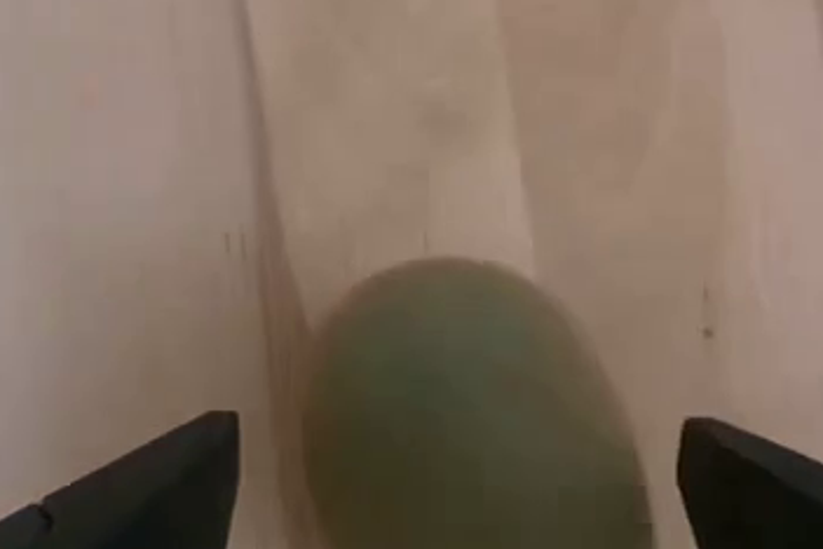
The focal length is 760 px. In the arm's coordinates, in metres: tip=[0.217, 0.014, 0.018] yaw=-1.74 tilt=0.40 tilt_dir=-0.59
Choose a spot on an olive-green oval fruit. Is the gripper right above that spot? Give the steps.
Olive-green oval fruit: at (479, 489)
Where the gripper would land: (442, 421)
Gap right in the image ≈ 0.006 m
Gap up in the image ≈ -0.011 m
Image right, in the arm's axes = (cos(yaw), sin(yaw)) = (cos(-1.74), sin(-1.74)) = (-0.168, -0.986)
Image up, in the arm's axes = (-sin(yaw), cos(yaw)) = (0.986, -0.168)
Move = gap right × image right + gap up × image up = 0.006 × (-0.168, -0.986) + (-0.011) × (0.986, -0.168) = (-0.012, -0.004) m
Target = tip + move = (0.217, 0.014) + (-0.012, -0.004) = (0.205, 0.010) m
Distance to move = √((-0.012)² + (-0.004)²) = 0.013 m
Lined up (within 0.02 m)? 0.013 < 0.02, so yes
